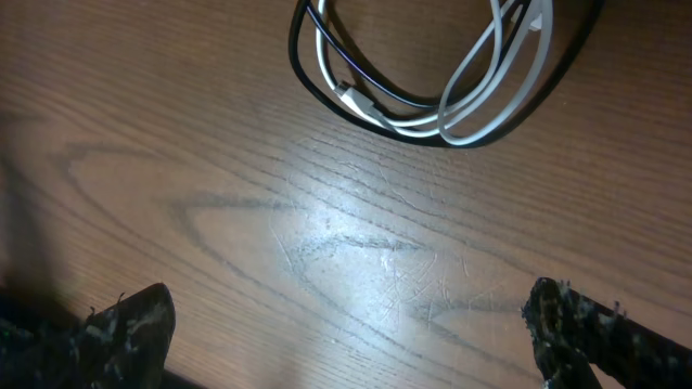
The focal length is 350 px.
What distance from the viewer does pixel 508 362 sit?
8.87 inches

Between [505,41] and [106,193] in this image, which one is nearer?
[505,41]

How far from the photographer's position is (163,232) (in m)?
0.271

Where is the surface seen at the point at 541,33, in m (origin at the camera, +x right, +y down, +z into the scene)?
(0.096, -0.080, 0.172)

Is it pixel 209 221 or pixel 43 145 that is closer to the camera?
pixel 209 221

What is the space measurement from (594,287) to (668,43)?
0.128 metres

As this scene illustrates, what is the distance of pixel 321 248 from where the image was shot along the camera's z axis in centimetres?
23.8

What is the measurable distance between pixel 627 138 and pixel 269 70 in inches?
7.75

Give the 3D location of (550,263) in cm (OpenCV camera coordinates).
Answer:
(11.7, 4.0, 20.2)

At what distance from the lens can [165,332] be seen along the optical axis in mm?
91

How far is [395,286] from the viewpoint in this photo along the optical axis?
23.1cm

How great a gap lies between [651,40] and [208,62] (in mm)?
236

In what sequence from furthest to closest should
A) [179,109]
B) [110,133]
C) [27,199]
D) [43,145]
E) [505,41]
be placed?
[27,199] → [43,145] → [110,133] → [179,109] → [505,41]

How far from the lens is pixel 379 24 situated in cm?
19.0

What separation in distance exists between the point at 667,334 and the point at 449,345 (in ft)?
0.387

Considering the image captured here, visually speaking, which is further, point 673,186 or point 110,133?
point 110,133

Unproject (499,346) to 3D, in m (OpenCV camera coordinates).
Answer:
(0.098, 0.097, 0.224)

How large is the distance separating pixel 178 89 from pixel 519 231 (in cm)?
23.2

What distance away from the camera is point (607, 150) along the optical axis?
179 millimetres

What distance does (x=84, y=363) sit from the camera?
64 mm

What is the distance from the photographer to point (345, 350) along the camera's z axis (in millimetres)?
256

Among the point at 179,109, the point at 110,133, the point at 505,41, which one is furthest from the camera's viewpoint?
the point at 110,133

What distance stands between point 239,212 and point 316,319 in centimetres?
9.5
